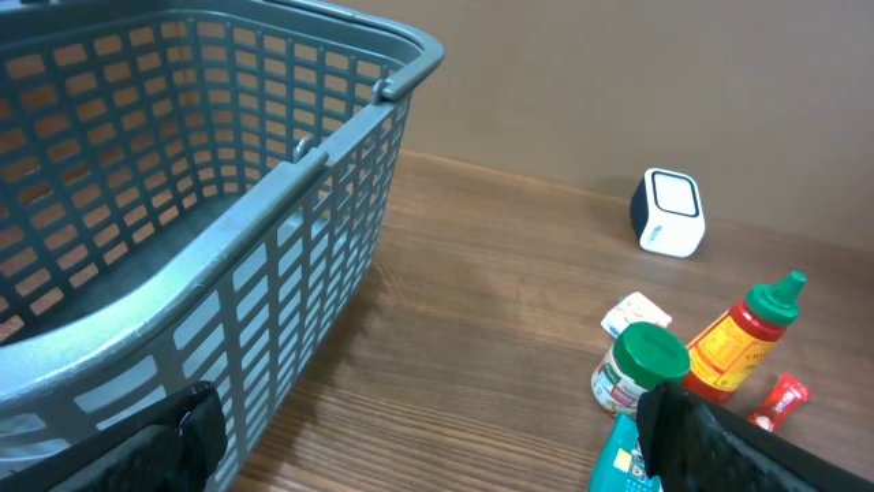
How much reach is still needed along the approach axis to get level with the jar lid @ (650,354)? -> about 26.0 cm
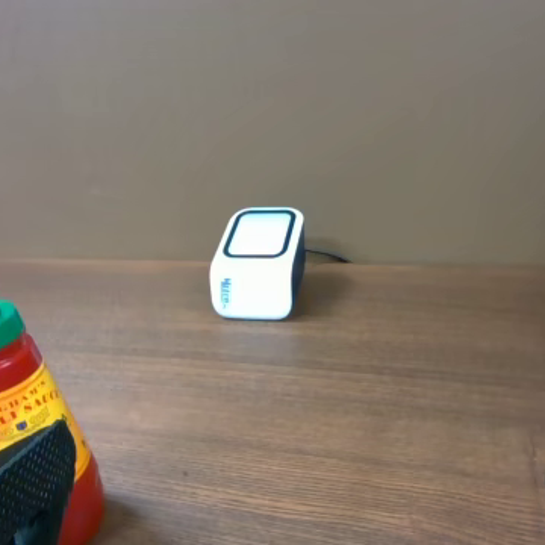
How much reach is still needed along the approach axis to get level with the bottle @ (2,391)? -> about 11.9 cm
